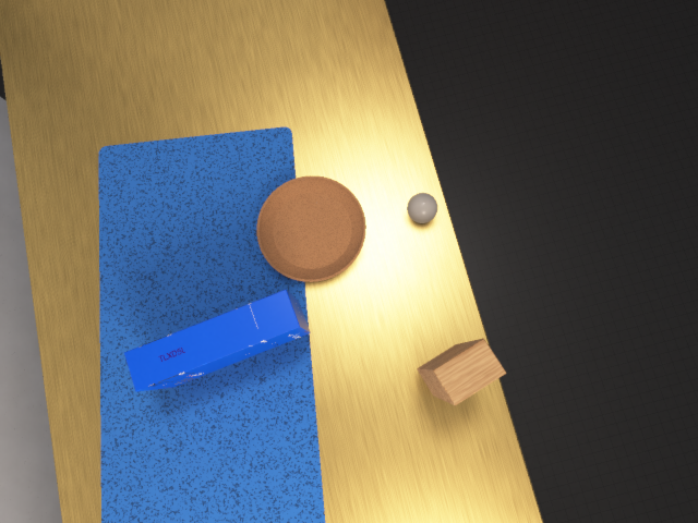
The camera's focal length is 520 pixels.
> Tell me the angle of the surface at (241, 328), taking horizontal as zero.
0°
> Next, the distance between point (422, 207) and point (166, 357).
37.6 cm
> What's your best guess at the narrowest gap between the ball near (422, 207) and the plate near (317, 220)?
5.9 cm
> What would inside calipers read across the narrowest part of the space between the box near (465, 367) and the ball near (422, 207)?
17.1 cm
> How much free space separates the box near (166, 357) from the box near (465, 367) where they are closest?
15.2 cm
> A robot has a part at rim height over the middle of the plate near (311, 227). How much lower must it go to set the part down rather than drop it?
1.3 cm
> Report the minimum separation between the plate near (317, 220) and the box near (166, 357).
2.6 cm
